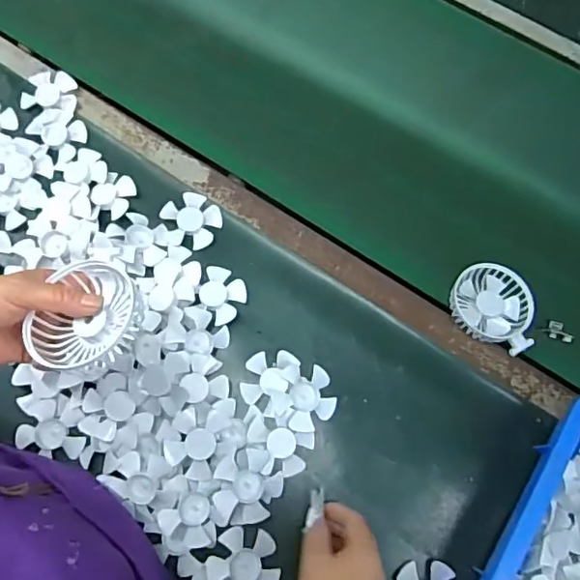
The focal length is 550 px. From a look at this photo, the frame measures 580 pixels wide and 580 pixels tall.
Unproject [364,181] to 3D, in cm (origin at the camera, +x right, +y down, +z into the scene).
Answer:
(9.9, -14.4, 72.8)

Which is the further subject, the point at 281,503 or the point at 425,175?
the point at 425,175

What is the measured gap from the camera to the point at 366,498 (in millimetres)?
604

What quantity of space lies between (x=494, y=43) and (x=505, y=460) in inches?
23.51

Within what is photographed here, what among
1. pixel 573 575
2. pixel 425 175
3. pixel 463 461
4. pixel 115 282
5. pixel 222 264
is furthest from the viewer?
pixel 425 175

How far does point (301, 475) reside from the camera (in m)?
0.605

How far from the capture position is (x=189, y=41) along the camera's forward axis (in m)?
0.805

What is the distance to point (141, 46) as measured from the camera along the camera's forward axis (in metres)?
0.795

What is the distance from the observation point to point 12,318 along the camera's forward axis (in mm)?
416

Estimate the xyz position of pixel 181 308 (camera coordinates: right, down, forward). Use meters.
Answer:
(-0.124, 0.022, 0.628)

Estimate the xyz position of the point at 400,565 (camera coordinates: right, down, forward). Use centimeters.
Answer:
(11.6, 28.9, 57.8)

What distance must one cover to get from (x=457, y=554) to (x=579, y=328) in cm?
29.9

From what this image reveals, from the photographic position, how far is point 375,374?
2.086 ft

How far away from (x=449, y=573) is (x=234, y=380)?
304 mm

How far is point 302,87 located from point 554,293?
1.416 feet

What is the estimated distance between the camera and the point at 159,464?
22.91 inches

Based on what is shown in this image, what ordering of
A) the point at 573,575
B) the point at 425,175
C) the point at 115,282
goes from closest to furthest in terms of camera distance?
the point at 115,282, the point at 573,575, the point at 425,175

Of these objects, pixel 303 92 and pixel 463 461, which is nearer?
pixel 463 461

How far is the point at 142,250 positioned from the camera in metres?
0.660

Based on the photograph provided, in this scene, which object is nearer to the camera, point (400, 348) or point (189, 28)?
point (400, 348)

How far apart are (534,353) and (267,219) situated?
36.3 cm

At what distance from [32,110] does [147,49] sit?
0.606 feet

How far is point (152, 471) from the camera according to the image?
0.578 metres
